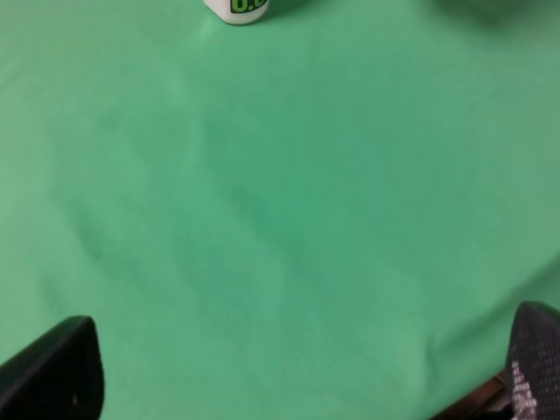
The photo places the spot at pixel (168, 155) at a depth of 408mm.
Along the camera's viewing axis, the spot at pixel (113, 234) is 374mm out.
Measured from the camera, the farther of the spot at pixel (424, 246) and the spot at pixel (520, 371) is the spot at pixel (424, 246).
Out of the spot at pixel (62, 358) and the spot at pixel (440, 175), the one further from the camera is the spot at pixel (440, 175).
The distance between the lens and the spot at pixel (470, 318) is 363mm.
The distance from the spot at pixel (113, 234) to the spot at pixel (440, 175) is 240mm.
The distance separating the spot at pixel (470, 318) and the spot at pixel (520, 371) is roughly 270mm.
